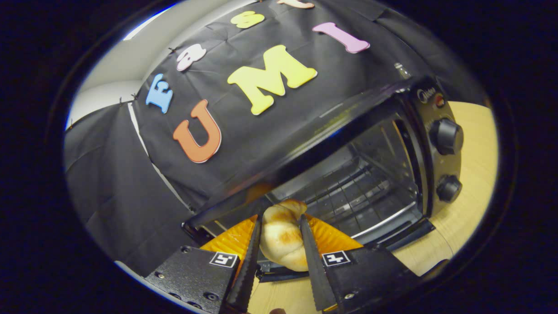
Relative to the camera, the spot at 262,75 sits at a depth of 58 cm.
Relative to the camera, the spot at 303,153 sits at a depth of 9 cm.
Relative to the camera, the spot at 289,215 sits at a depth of 13 cm.
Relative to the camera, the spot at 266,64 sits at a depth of 56 cm.
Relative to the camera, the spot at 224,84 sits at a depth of 61 cm.
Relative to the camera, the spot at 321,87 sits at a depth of 54 cm.
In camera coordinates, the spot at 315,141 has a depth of 9 cm.
